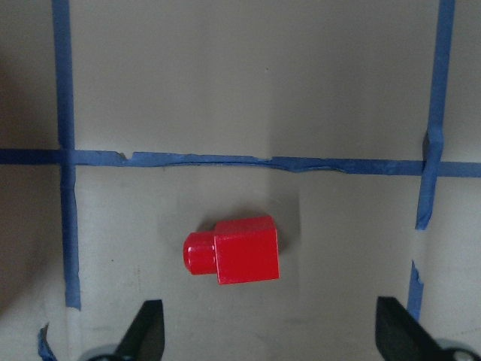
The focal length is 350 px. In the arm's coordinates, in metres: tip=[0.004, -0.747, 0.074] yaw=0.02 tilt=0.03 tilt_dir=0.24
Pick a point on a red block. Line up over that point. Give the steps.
Red block: at (239, 251)
Spot straight below the gripper: (259, 270)
Gap right in the image ≈ -0.012 m
Gap up in the image ≈ 0.012 m
Image right, in the arm's axes = (cos(yaw), sin(yaw)) = (cos(0.02), sin(0.02)) = (1.000, 0.020)
Image up, in the arm's axes = (-sin(yaw), cos(yaw)) = (-0.020, 1.000)
Move = gap right · image right + gap up · image up = -0.012 · (1.000, 0.020) + 0.012 · (-0.020, 1.000) = (-0.012, 0.012) m
Goal = tip + move = (0.004, -0.747) + (-0.012, 0.012) = (-0.008, -0.735) m
Distance to move = √((-0.012)² + 0.012²) = 0.017 m
Lined up to begin with (within 0.02 m)? 0.017 < 0.02, so yes
